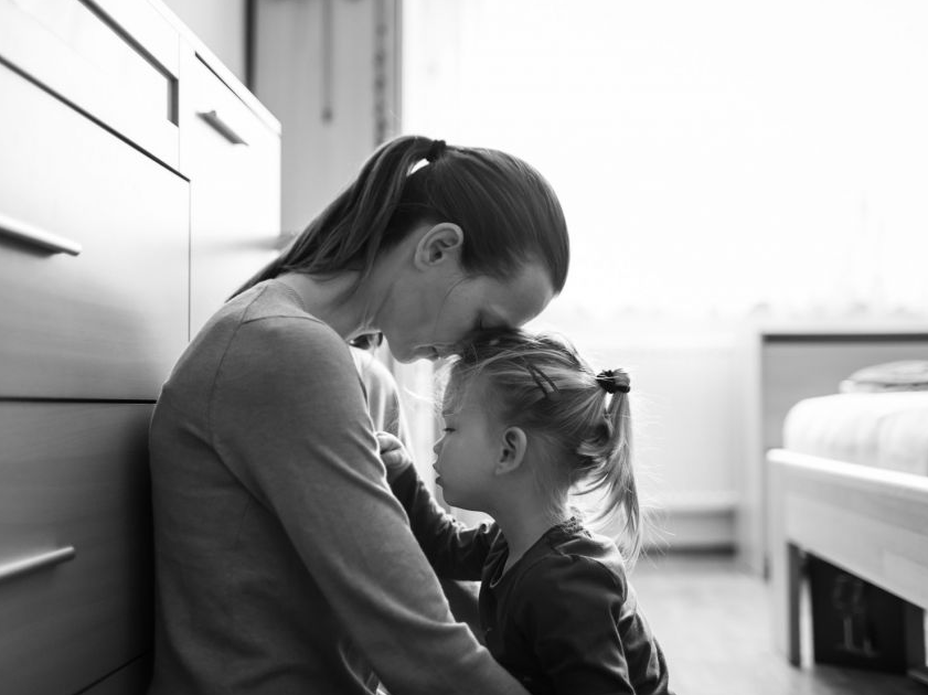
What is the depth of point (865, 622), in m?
1.856
